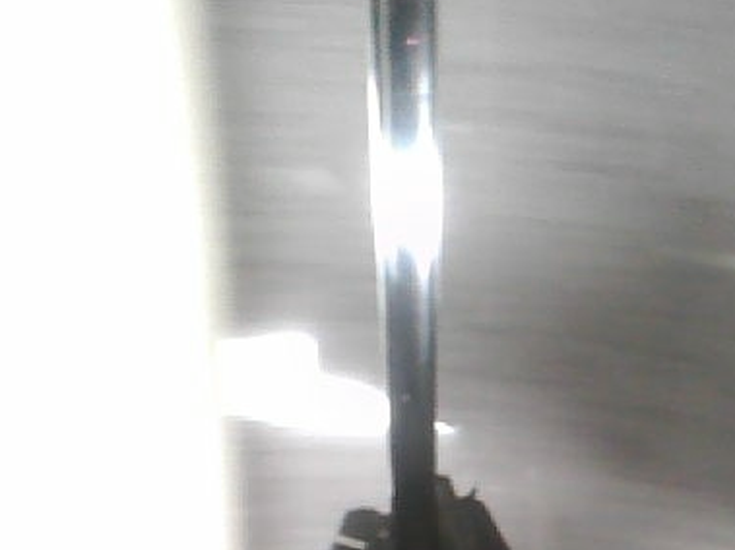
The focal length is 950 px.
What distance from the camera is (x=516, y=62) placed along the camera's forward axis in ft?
0.530

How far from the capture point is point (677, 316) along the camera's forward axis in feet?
0.531

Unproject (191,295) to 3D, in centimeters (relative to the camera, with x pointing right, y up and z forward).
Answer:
(-3.2, -0.4, 17.7)

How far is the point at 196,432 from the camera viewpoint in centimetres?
18.1

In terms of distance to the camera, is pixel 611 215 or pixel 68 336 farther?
pixel 68 336

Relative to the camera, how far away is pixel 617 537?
0.169m

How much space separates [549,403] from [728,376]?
1.20 inches

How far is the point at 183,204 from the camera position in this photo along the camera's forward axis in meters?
0.175

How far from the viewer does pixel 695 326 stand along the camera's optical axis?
6.36 inches

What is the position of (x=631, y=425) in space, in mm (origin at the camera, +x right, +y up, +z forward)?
(46, -26, 166)

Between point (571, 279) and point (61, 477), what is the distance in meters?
0.105

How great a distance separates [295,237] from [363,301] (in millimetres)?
17

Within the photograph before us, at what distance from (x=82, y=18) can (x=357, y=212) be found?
0.195 ft

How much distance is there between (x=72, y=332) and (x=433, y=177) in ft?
0.310

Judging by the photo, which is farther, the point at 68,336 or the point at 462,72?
the point at 68,336

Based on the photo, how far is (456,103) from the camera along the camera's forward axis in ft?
0.539

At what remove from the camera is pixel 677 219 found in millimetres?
160

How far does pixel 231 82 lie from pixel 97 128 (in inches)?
1.06

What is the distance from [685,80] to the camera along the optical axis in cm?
15.7

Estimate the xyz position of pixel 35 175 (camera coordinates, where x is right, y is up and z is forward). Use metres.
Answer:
(-0.061, 0.018, 0.180)
